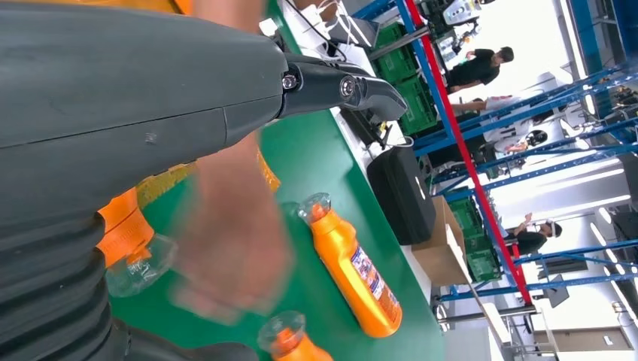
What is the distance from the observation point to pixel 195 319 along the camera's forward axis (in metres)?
0.365
